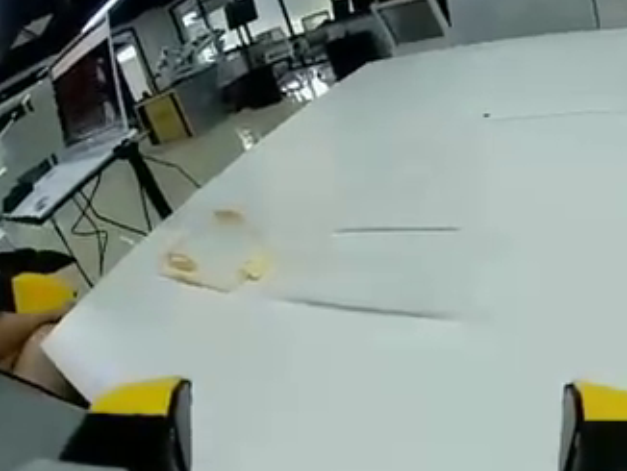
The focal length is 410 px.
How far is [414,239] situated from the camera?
1.247 feet

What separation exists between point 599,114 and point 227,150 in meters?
3.159

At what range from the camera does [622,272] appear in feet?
0.780

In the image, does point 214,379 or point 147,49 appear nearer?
point 214,379

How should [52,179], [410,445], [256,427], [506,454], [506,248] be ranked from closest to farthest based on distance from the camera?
1. [506,454]
2. [410,445]
3. [256,427]
4. [506,248]
5. [52,179]

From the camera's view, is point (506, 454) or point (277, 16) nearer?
point (506, 454)

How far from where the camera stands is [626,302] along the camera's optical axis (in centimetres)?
21.7

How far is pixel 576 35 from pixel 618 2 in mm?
1776

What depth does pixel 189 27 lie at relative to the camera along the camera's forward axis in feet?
16.022

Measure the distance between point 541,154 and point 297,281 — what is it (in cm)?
31.2

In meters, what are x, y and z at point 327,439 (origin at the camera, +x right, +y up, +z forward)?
(0.005, -0.134, 0.241)

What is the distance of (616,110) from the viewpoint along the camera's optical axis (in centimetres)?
41.8

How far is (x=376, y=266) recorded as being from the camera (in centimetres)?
37.0

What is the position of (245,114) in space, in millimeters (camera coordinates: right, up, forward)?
(-802, 1355, 4410)

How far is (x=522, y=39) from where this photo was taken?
2.962 feet

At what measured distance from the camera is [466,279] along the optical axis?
1.015 feet

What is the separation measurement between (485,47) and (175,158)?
3401 mm

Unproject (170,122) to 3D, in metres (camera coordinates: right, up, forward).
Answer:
(-1.652, 1.227, 4.240)

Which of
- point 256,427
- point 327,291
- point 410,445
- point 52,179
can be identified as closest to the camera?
point 410,445

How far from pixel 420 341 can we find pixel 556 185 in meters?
0.223

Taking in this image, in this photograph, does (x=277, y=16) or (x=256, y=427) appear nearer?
(x=256, y=427)

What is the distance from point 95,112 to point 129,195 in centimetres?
297.0

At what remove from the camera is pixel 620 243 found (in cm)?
25.9
